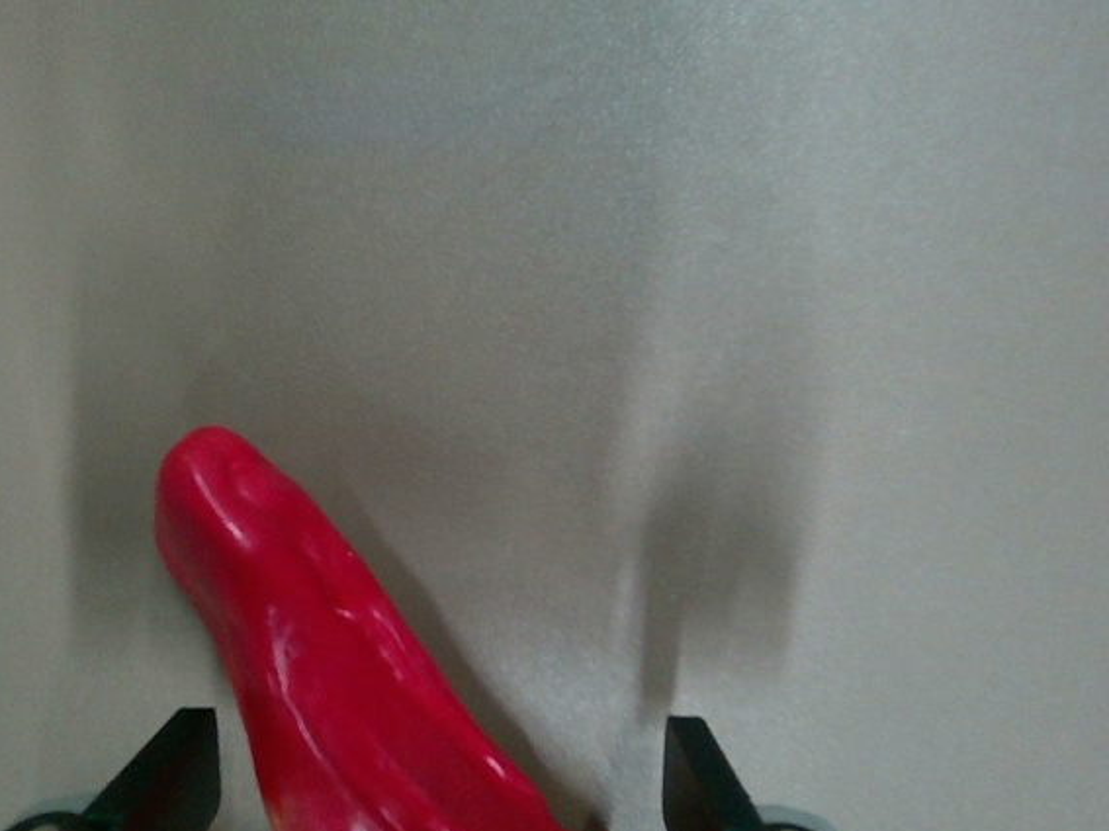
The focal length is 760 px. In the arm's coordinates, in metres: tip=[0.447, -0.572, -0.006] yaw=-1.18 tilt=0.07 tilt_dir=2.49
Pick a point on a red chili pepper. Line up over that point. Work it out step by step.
Red chili pepper: at (401, 812)
Going straight down, the gripper lands at: (441, 764)
Error right in the picture ≈ -0.003 m
Error up in the picture ≈ 0.009 m (measured in the arm's xy plane; from this camera angle, the point appears below the landing spot)
Picture right, in the arm's axes = (cos(yaw), sin(yaw)) = (cos(-1.18), sin(-1.18)) = (0.381, -0.925)
Picture up, in the arm's axes = (-sin(yaw), cos(yaw)) = (0.925, 0.381)
Move = error right × picture right + error up × picture up = -0.003 × (0.381, -0.925) + 0.009 × (0.925, 0.381) = (0.007, 0.006) m
New position = tip + move = (0.447, -0.572) + (0.007, 0.006) = (0.454, -0.566) m
Length of the move = √(0.007² + 0.006²) = 0.009 m
Already lined up (within 0.02 m)? 0.009 < 0.02, so yes
